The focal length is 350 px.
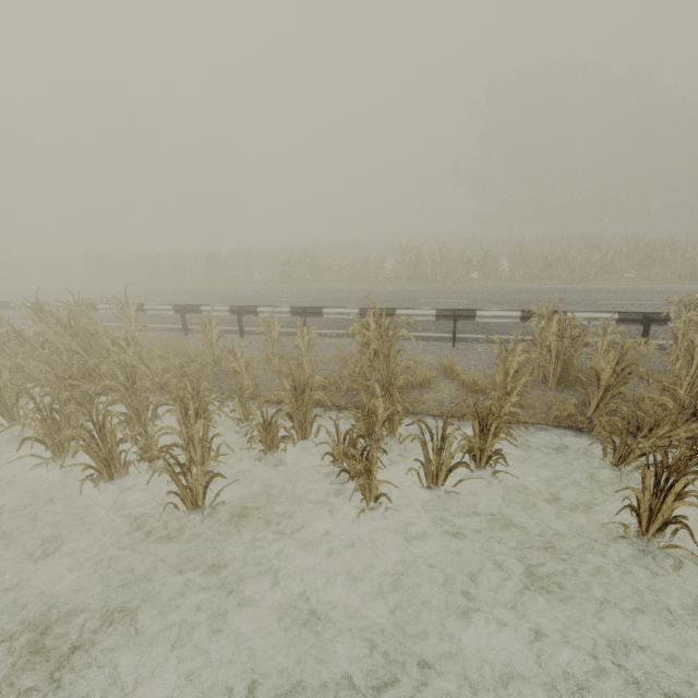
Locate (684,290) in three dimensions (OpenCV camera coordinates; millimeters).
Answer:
(12154, -2115, 12648)

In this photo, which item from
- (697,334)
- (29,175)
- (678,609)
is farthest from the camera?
(29,175)

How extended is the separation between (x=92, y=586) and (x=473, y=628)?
171 inches

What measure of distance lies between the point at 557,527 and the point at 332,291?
12.4 m

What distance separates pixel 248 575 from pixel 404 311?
673 centimetres

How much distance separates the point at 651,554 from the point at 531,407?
8.56ft

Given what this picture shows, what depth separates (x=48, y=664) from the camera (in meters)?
3.40

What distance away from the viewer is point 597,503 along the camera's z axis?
4.96 metres

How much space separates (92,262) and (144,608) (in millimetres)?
28502

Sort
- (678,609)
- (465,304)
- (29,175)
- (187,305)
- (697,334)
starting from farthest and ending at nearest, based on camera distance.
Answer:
(29,175) > (465,304) > (187,305) > (697,334) > (678,609)

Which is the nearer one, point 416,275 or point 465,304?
point 465,304

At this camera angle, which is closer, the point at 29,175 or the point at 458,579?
the point at 458,579

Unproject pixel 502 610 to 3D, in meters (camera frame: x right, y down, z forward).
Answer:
(1.62, 2.76, 3.68)

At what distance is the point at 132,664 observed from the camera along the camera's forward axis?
3.37 m

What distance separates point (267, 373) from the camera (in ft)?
25.8

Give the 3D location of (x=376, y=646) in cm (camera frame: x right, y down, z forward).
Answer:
(27, 291, 342)

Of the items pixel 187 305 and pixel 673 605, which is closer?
pixel 673 605

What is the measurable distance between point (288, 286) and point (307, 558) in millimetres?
16054

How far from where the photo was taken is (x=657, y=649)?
10.8ft

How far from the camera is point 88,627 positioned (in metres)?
3.71

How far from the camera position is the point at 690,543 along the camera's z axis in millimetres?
4305
